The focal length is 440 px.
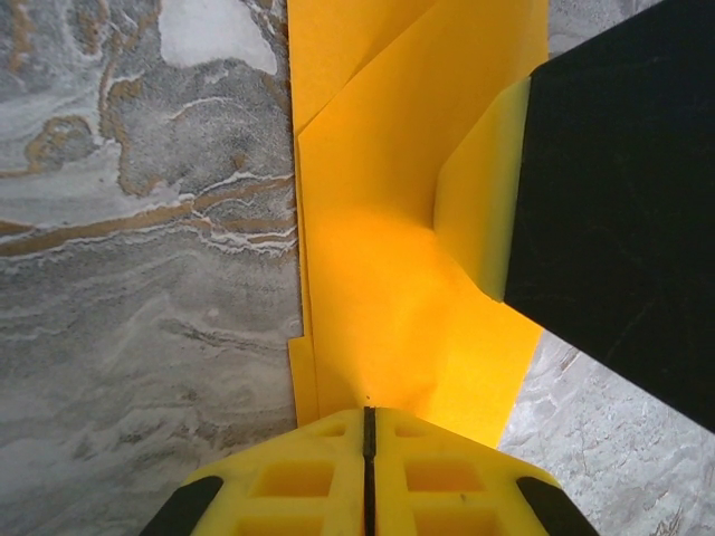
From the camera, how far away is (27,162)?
0.063 m

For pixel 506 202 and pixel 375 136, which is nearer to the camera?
pixel 506 202

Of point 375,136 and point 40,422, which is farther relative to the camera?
point 375,136

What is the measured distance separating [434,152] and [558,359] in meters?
0.088

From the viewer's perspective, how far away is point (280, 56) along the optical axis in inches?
3.40

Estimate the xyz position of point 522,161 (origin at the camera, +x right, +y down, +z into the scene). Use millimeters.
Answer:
(25, -17, 67)

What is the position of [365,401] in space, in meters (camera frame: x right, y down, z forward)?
(0.001, 0.030, 0.099)

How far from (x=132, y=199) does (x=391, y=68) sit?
0.064 metres

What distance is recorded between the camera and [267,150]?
0.085 m

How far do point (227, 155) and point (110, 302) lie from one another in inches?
1.27

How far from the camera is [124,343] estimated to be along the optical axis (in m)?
0.070

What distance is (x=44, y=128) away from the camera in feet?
0.209

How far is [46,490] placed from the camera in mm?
64

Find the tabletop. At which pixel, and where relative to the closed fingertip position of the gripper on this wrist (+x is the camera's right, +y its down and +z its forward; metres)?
(134, 279), offset (-0.039, -0.033, -0.022)

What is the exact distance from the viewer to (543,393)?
0.474 ft

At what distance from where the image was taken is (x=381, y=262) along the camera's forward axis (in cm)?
10.0

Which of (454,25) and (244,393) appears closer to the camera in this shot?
(244,393)
